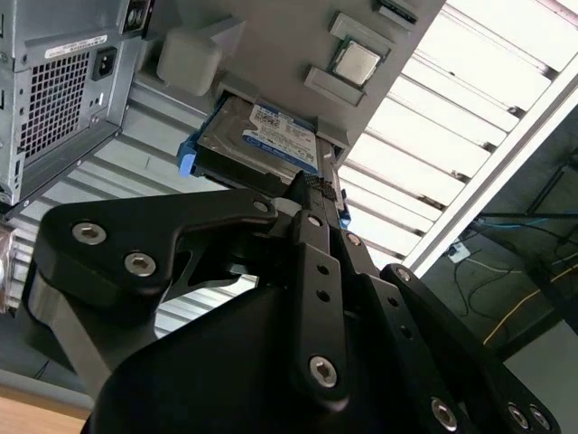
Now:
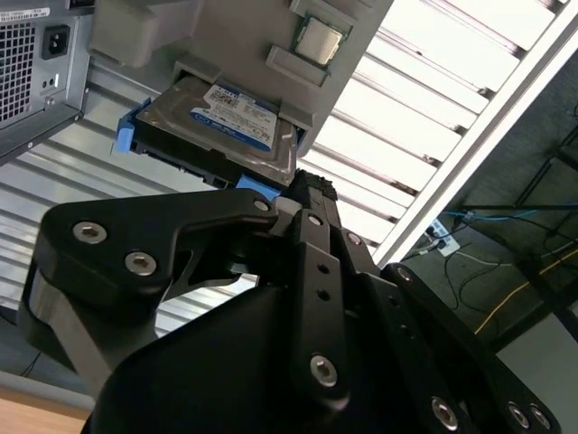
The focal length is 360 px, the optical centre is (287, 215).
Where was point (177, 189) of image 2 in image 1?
hidden
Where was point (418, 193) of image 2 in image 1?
[445, 207]
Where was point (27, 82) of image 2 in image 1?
[78, 103]
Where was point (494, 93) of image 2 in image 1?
[524, 112]
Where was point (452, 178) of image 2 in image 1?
[479, 194]
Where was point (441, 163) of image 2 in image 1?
[469, 179]
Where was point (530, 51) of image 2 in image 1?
[562, 72]
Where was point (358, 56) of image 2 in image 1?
[393, 77]
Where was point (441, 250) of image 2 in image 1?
[451, 257]
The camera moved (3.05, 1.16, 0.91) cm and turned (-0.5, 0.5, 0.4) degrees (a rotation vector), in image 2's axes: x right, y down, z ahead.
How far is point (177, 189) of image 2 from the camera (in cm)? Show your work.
In image 1: hidden, so can't triangulate
Depth by eye: about 40.7 cm
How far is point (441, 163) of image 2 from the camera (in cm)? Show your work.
In image 1: (469, 179)
Lens distortion: small
Corrected for the turn = (469, 179) rotated by (0.5, -0.5, -0.4) degrees = (465, 175)
Parallax in x = 465 - 441 = 24 px
Pixels from centre = 465 - 287 = 178 px
Depth = (focal length * move right - pixels from centre * move ahead) / parallax = (360 * 3.05 - 178 * 0.91) / 24 = (1098 - 161.98) / 24 = 936.02 / 24 = 39.0 cm
